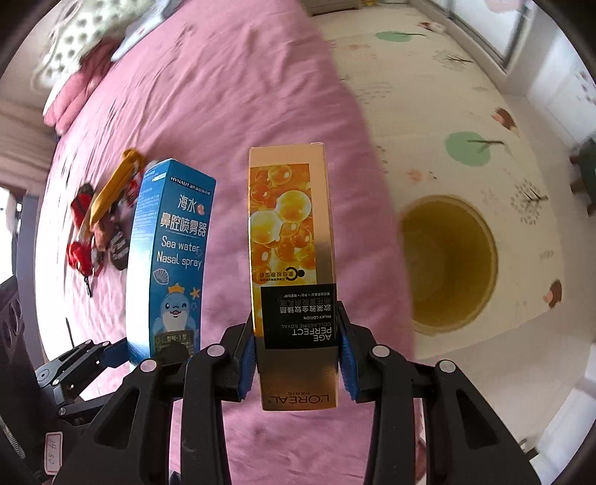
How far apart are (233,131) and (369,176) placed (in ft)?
0.59

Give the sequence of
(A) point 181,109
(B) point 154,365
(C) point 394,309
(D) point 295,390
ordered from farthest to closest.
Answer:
(A) point 181,109, (C) point 394,309, (D) point 295,390, (B) point 154,365

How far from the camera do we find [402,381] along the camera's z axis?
0.06 metres

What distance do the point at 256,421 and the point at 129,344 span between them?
161 mm

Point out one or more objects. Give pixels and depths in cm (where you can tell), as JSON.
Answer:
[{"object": "olive-yellow round bin", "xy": [447, 261]}, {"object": "gold box", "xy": [292, 261], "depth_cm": 10.4}]

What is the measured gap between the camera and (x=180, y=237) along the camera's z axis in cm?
15.5

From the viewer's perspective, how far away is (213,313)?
0.23m

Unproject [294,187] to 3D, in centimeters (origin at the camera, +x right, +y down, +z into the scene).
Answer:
(-0.1, -3.1, 10.8)

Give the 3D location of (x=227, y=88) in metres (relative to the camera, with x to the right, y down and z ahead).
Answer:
(-0.105, -0.247, 0.273)

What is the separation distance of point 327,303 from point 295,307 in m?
0.01

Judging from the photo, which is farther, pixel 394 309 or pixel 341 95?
pixel 341 95

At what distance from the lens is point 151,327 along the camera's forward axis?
13.2 cm

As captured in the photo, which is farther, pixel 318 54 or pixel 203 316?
pixel 318 54

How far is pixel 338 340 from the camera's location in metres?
0.10

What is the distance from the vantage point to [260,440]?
0.645ft

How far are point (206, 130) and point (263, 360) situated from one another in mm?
301

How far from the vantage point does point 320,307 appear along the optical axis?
0.10 m

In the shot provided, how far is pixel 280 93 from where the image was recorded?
25.0 centimetres
